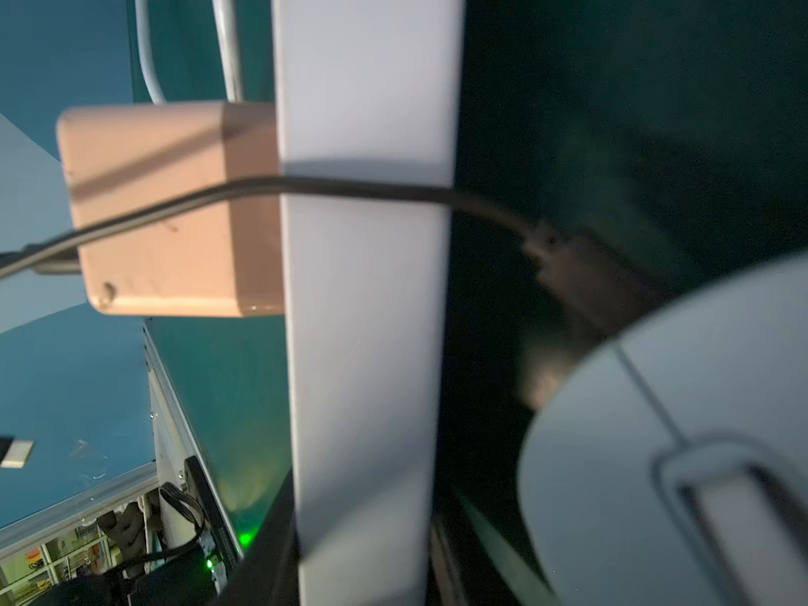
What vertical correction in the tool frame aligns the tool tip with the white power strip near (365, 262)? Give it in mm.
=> Up 66 mm
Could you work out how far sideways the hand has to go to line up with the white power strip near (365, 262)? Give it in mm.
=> Right 1 mm
